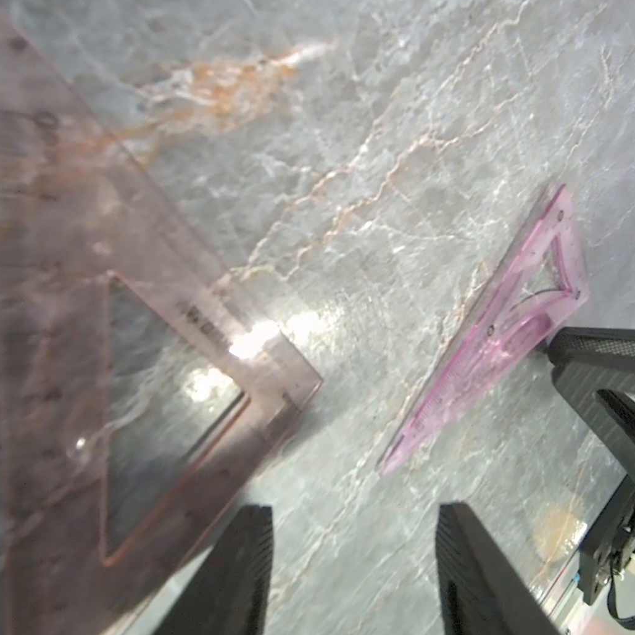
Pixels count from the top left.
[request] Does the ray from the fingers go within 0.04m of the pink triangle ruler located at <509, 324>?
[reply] Nope.
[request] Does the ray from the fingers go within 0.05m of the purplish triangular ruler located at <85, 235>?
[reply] Nope.
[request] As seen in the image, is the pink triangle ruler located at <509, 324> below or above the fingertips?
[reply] Above.
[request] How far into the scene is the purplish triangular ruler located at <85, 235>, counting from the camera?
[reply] 0.068m.
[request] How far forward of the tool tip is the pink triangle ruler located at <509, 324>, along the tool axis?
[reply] 0.073m.
